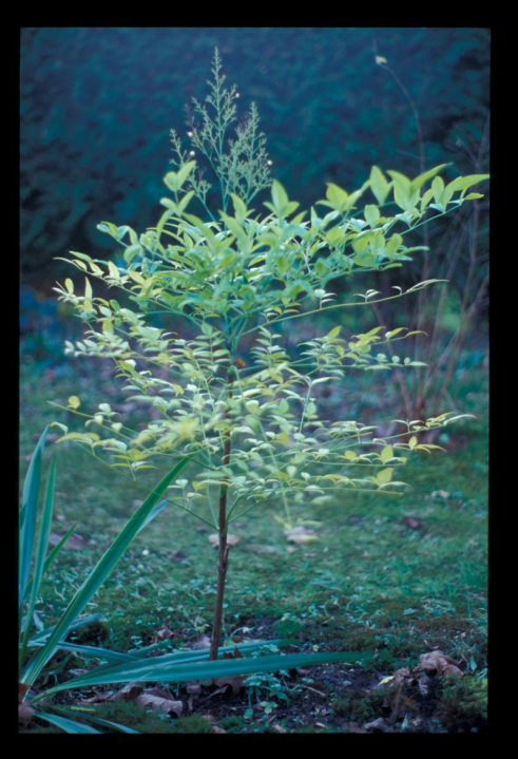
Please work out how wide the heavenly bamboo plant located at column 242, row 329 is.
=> My estimate is 0.61 m.
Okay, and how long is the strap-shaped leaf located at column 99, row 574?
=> 0.45 m.
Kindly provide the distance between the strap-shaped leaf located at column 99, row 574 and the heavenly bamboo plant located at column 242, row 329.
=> It's about 0.47 m.
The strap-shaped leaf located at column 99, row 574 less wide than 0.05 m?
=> yes
